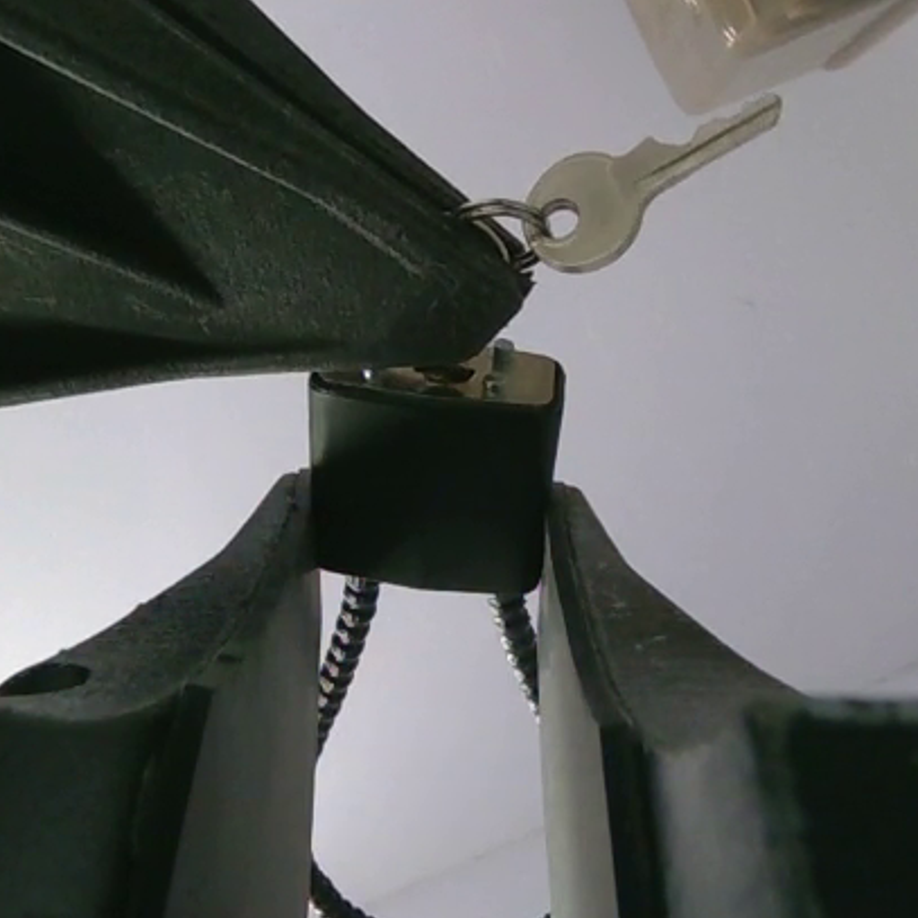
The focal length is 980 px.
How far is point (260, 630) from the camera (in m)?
0.092
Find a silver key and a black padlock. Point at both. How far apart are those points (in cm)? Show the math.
Silver key: at (601, 186), depth ≈ 11.8 cm
Black padlock: at (434, 438), depth ≈ 12.7 cm
Offset across the image ≈ 3.7 cm
Depth offset = 12.7 - 11.8 = 0.9 cm
Total distance = sqrt(offset across the image^2 + depth offset^2) = sqrt(3.7^2 + 0.9^2) = 3.8 cm
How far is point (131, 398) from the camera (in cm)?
73.6
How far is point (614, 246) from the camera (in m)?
0.117
